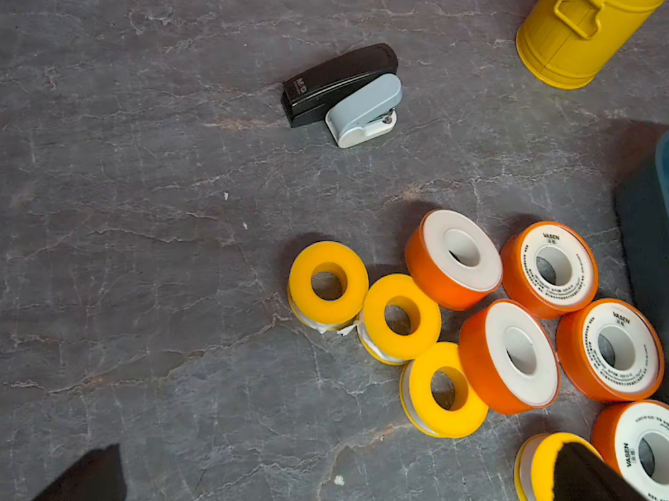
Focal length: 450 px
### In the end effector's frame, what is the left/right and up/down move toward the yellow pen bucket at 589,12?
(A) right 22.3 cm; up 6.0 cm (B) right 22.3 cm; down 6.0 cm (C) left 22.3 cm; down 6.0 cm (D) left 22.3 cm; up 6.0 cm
A

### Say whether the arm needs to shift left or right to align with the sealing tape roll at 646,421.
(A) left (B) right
B

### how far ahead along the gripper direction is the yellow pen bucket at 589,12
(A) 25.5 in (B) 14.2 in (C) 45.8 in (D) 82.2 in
B

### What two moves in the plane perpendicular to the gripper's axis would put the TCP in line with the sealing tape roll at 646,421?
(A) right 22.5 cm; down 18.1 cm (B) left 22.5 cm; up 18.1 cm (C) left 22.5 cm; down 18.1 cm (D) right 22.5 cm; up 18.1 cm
A

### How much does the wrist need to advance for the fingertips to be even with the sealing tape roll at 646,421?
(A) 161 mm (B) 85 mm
A

